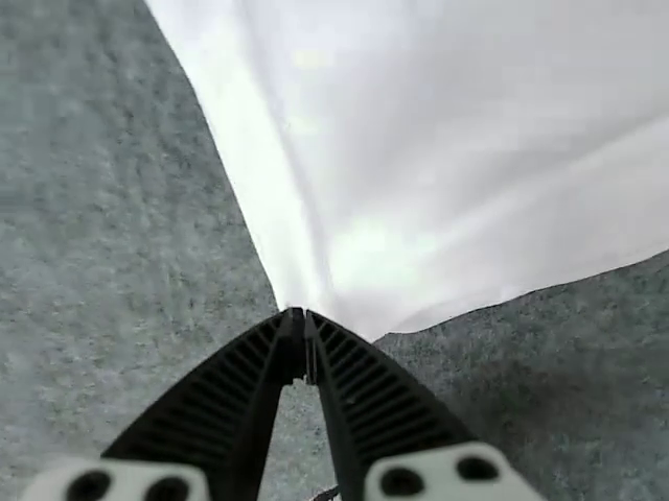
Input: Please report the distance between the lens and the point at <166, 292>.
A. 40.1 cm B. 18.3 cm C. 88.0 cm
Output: B. 18.3 cm
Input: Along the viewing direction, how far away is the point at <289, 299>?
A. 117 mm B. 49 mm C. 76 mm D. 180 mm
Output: D. 180 mm
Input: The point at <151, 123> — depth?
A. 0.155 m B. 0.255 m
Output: A. 0.155 m
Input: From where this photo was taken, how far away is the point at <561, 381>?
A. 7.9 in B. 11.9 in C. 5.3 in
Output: A. 7.9 in
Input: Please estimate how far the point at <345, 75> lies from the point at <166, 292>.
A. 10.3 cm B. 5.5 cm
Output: A. 10.3 cm
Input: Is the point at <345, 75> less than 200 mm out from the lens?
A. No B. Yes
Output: B. Yes
